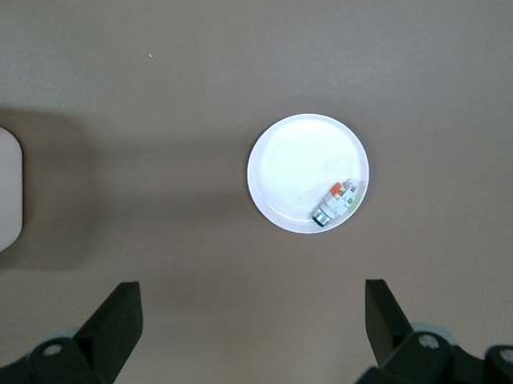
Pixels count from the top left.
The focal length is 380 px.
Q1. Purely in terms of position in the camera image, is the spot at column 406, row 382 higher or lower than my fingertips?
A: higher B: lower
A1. B

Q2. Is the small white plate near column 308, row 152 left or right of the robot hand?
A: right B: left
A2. A

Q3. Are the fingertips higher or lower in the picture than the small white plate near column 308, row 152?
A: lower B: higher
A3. A

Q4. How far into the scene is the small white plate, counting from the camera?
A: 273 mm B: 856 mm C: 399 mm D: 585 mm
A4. D

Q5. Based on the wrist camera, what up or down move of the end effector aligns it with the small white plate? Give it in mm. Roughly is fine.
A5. 6 mm up.

